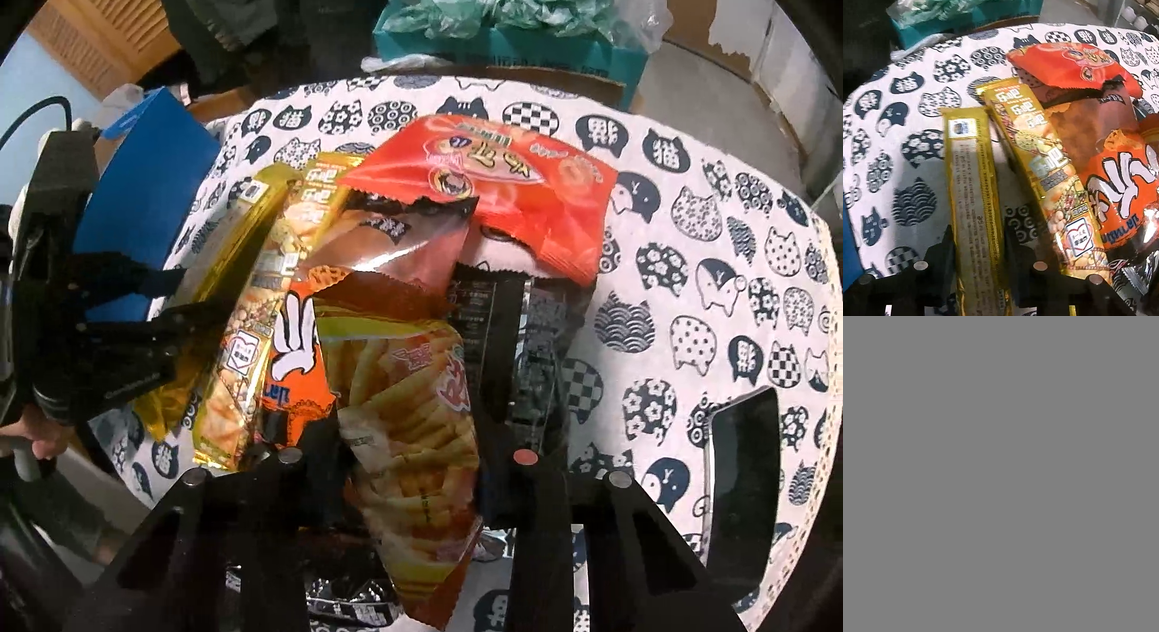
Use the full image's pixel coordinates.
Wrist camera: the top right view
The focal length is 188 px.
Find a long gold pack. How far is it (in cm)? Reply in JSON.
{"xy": [974, 208], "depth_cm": 11.3}
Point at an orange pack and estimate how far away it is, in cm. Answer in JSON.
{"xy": [1130, 190], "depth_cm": 9.8}
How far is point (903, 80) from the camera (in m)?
0.17
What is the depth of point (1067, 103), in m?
0.13
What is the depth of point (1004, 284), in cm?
9.9
